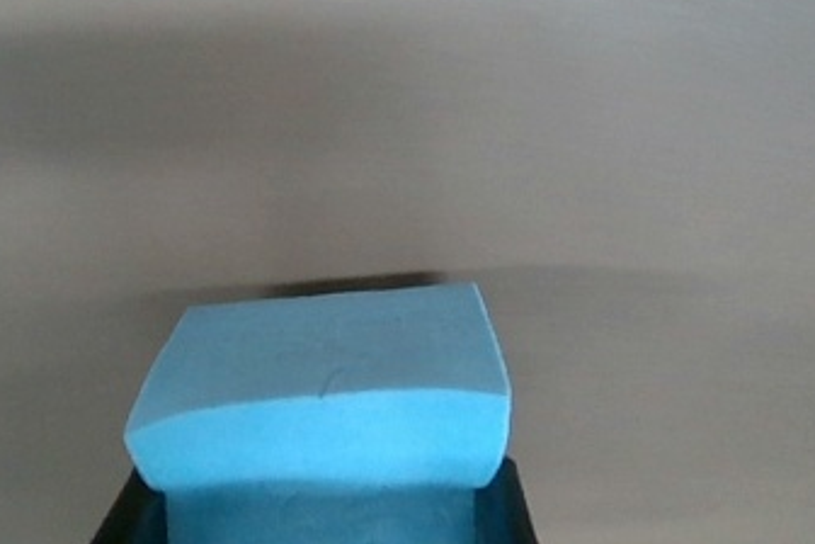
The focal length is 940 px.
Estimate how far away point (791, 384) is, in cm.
22.1
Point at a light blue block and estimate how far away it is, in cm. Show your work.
Location: (318, 438)
Opposite edges: (168, 512), (471, 512)
Apparent span = 471 - 168 = 303 px
True span ~ 4.4 cm
Depth = focal length * true span / apparent span = 940 * 4.4 / 303 = 13.7 cm
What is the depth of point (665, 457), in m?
0.224
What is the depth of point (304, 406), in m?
0.133
